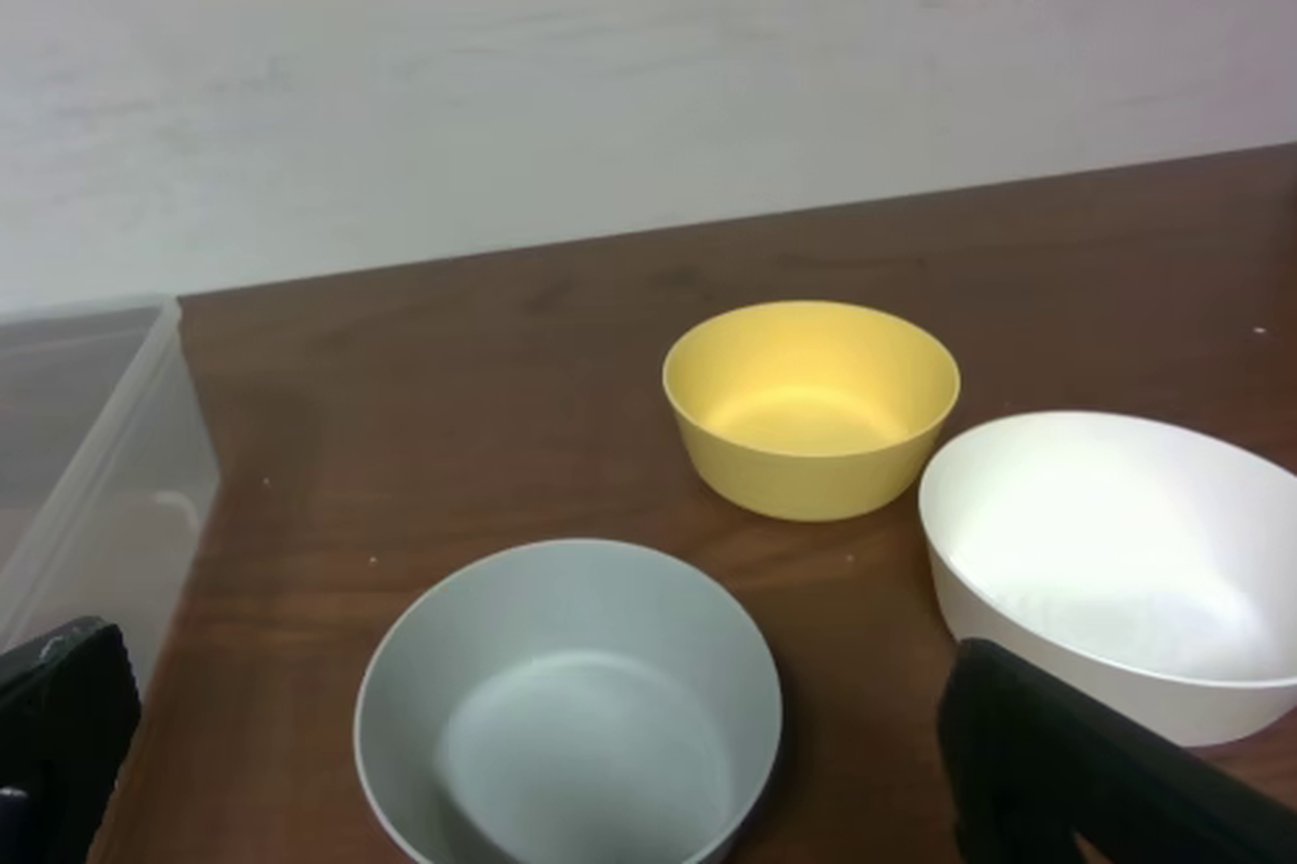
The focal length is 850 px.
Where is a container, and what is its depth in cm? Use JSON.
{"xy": [570, 716], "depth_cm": 28.0}
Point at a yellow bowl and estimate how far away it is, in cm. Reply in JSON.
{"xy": [812, 390], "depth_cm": 40.2}
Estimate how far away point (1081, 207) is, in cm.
53.7
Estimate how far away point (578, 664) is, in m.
0.29
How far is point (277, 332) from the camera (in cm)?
54.8
